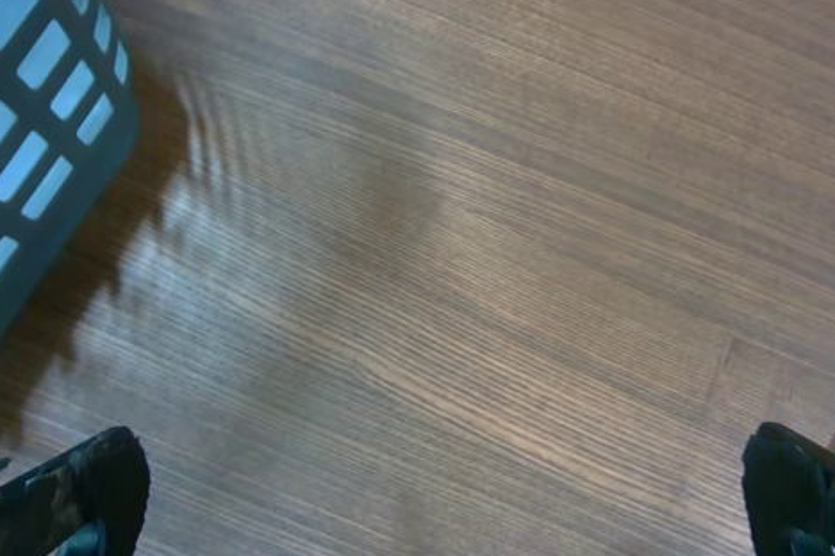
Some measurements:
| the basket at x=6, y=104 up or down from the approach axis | up |
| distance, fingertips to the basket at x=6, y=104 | 18.8 centimetres |
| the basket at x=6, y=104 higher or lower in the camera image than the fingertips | higher |
